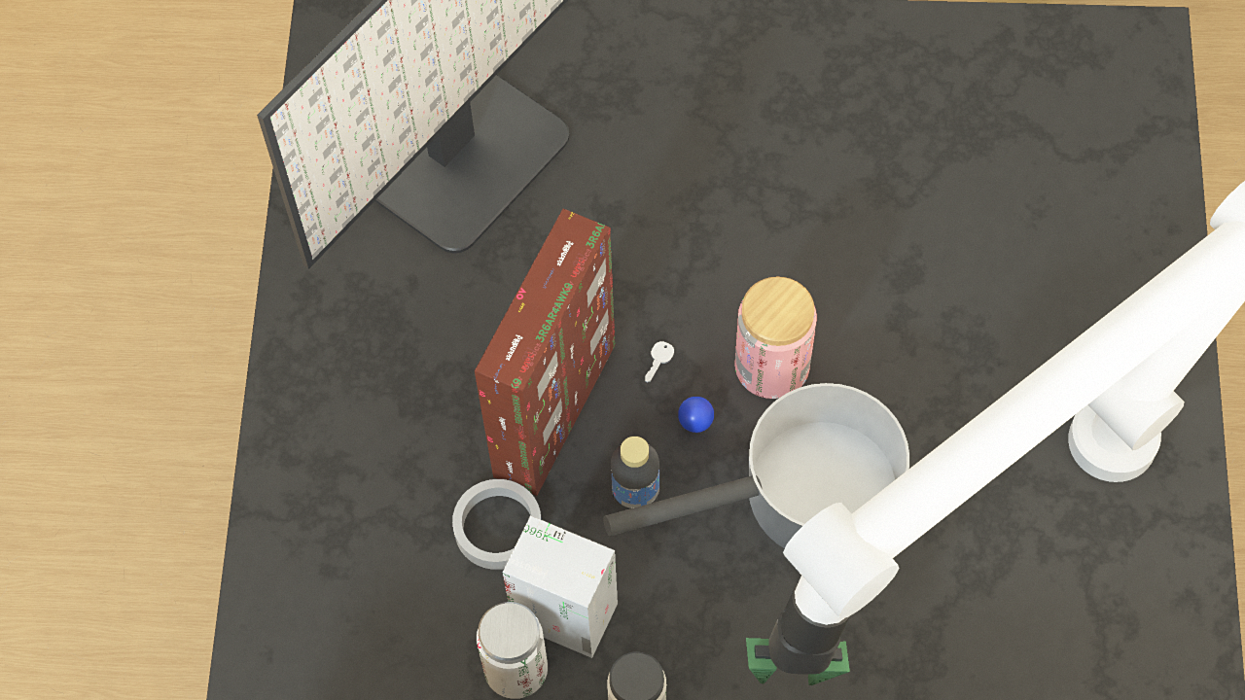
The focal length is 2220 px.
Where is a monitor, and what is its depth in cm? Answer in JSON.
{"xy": [412, 122], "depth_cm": 245.2}
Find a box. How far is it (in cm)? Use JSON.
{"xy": [548, 351], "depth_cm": 223.0}
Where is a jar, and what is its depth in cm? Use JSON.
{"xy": [774, 337], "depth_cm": 236.2}
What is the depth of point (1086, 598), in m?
2.386
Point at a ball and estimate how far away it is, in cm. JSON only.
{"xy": [695, 414], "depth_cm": 244.4}
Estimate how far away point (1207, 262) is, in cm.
212.6
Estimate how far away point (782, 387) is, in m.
2.462
